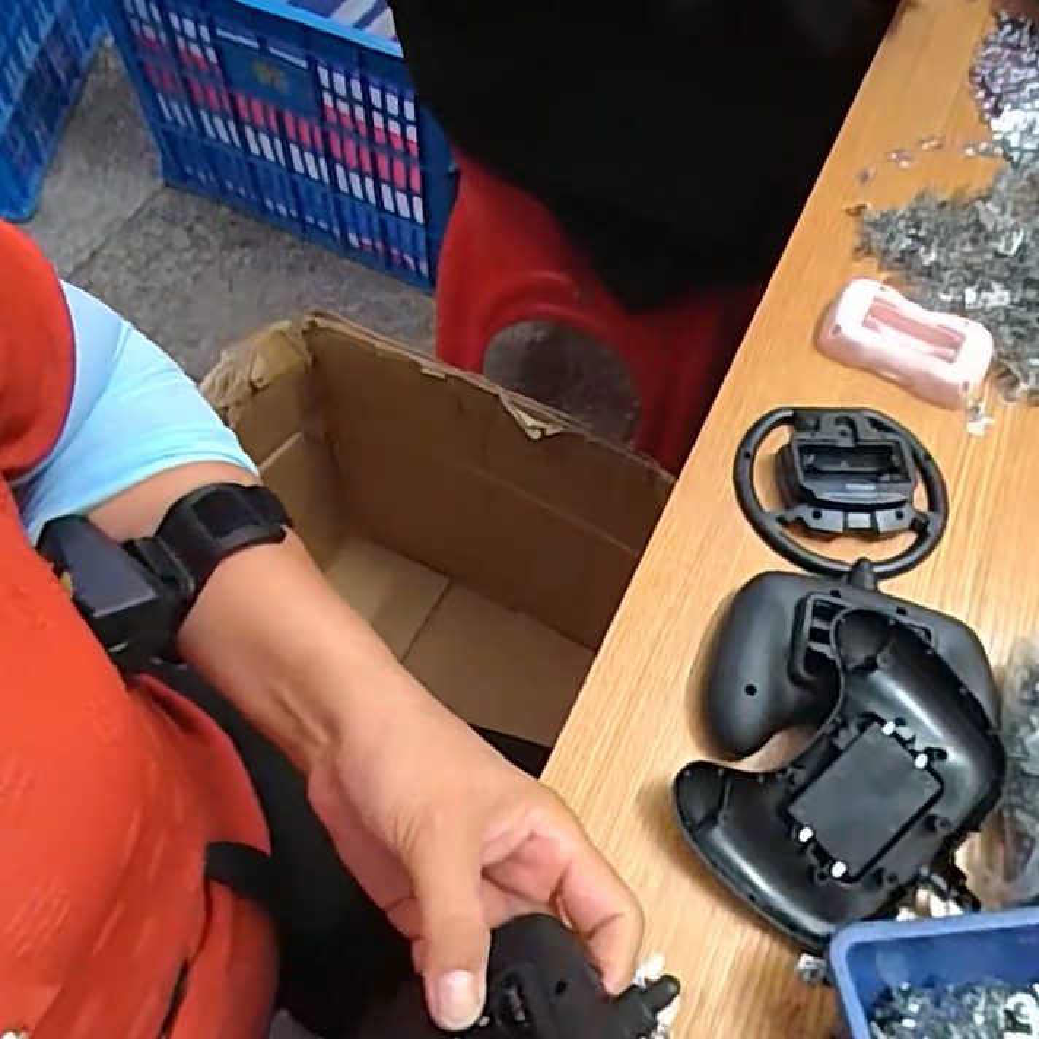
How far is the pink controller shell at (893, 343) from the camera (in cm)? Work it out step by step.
Edges: (826, 309), (986, 377)
Physical size ≈ 9.5 cm
Apparent size = √((986 − 826)² + (377 − 309)²) = 174 px
Focal length ≈ 880 px
Distance = focal length × physical size / apparent size = 880 × 9.5 / 174 = 48.0 cm
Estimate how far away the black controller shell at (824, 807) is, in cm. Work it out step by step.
Edges: (752, 910), (970, 691)
Physical size ≈ 12.5 cm
Apparent size = √((970 − 752)² + (910 − 691)²) = 309 px
Distance = focal length × physical size / apparent size = 880 × 12.5 / 309 = 35.6 cm
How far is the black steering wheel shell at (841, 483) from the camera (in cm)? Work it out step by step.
Edges: (735, 494), (948, 494)
Physical size ≈ 10.6 cm
Apparent size = 948 − 735 = 213 px
Distance = focal length × physical size / apparent size = 880 × 10.6 / 213 = 43.8 cm
